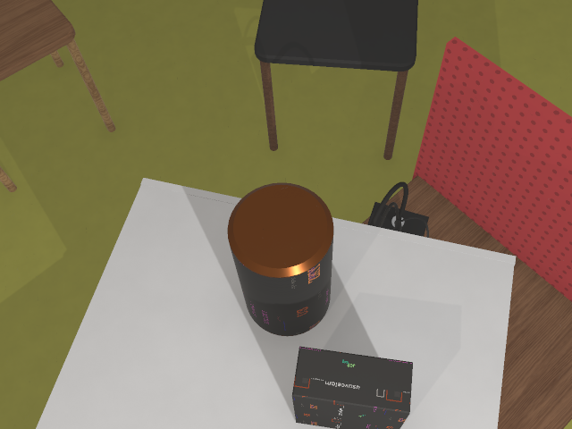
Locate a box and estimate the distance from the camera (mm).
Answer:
(350,390), 373 mm

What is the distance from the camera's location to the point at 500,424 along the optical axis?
1.06 metres

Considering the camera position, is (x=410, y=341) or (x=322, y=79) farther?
(x=322, y=79)

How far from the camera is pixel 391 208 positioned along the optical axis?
3.605ft

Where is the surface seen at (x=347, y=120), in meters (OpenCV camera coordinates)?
(0.210, -0.323, 2.159)

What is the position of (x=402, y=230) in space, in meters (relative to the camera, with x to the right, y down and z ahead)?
(0.199, 0.027, 1.078)

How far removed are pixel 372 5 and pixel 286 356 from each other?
4.915ft

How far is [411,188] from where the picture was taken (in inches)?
50.79

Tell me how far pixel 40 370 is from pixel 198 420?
1.51 metres

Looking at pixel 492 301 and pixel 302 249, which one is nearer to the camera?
pixel 302 249

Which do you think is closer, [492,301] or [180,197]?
[492,301]

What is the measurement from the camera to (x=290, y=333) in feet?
1.54

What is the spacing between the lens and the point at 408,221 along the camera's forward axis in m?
1.09

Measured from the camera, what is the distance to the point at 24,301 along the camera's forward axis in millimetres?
1889

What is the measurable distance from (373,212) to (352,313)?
624 mm

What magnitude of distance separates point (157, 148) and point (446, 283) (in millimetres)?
1756

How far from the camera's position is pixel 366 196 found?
201.3 cm

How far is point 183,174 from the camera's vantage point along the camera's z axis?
2.08 metres
